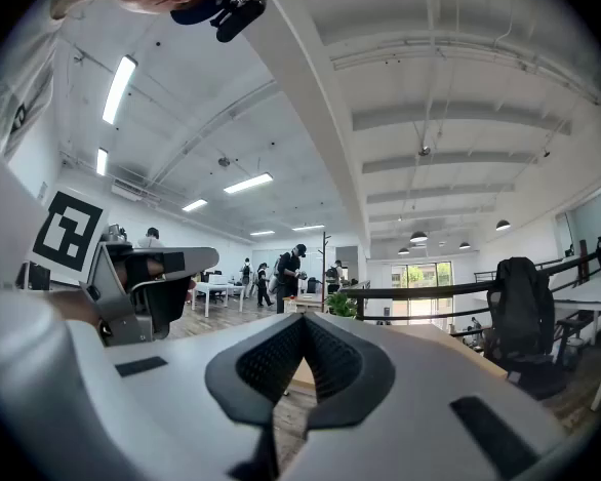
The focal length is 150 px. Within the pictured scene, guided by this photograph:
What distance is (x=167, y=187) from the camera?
4272mm

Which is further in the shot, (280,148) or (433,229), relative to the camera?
(433,229)

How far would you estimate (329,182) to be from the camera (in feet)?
14.076

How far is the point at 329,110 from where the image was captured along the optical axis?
863mm

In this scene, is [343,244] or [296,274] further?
[343,244]

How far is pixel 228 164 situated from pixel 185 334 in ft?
10.121

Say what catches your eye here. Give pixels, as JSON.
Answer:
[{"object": "dark chair", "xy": [519, 316]}]

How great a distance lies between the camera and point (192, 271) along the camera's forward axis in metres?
0.144

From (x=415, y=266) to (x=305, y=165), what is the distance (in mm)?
6305

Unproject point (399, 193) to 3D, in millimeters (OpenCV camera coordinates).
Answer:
(3246, -1538, 4462)

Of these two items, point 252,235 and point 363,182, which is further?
point 252,235

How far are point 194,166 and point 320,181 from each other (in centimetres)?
355.6

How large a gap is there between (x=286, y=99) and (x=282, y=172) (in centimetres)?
202.2

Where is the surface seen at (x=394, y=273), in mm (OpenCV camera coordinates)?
(4317, 1533, 6458)

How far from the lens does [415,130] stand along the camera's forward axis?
226.1 centimetres

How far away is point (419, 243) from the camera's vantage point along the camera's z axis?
6.000 meters

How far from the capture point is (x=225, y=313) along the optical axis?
383.1 cm

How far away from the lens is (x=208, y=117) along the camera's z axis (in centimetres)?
205.7
